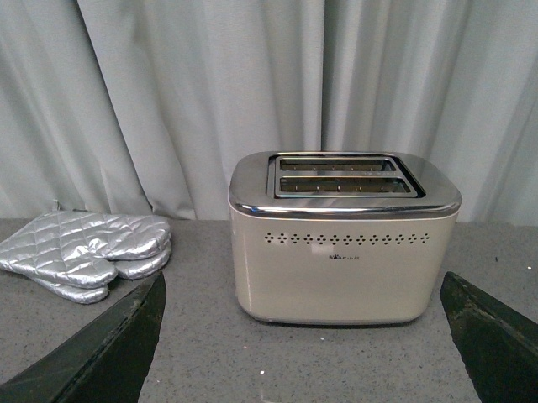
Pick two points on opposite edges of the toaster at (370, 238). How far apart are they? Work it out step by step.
Real span ≈ 23.1 cm
Endpoints: (232, 237), (448, 239)
Span in pixels = √((448 - 232)² + (239 - 237)²) = 216 px
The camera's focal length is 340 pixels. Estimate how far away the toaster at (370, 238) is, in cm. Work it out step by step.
Distance = focal length × real span / span in pixels = 340 × 23.1 / 216 = 36.4 cm
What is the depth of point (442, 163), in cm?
61.5
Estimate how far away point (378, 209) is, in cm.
32.4
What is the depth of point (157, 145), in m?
0.550
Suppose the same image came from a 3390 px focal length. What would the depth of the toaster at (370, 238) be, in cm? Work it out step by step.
Distance = focal length × real span / span in pixels = 3390 × 23.1 / 216 = 362.5 cm
